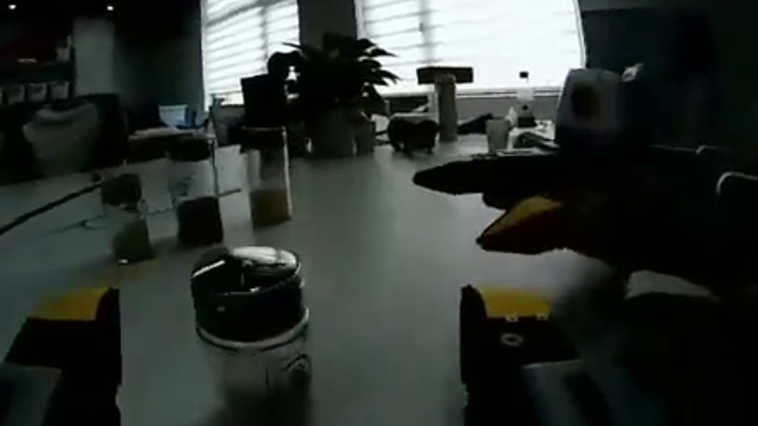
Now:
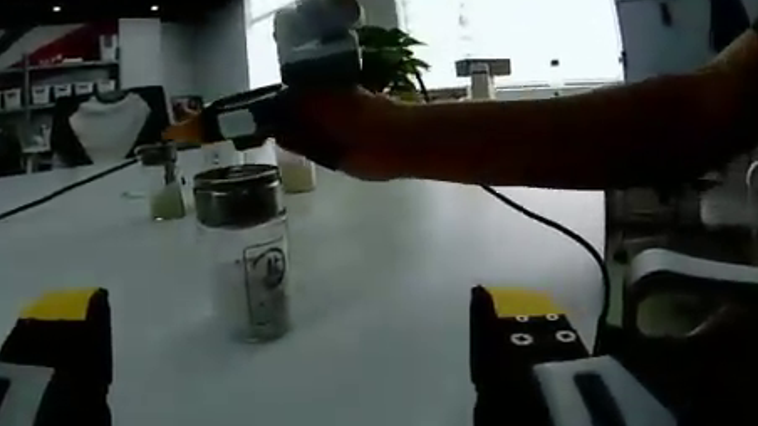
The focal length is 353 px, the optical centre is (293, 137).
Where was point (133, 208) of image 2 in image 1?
[93, 244]
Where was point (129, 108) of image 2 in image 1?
[84, 117]
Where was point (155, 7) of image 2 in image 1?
[110, 7]
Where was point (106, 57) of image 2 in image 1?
[61, 59]
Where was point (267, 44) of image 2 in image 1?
[223, 49]
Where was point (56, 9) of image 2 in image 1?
[11, 7]
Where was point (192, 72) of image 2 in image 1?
[146, 77]
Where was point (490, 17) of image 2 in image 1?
[452, 25]
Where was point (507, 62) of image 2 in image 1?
[469, 71]
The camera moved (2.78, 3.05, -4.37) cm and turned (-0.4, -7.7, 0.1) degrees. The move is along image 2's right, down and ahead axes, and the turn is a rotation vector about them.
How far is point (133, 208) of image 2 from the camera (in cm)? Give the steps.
Match in image 1: (93, 244)
Lens distortion: too large to triangulate
Depth ≈ 44.4 cm
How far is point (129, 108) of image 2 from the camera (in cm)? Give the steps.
Match in image 1: (84, 117)
Lens distortion: too large to triangulate
Depth ≈ 118.5 cm
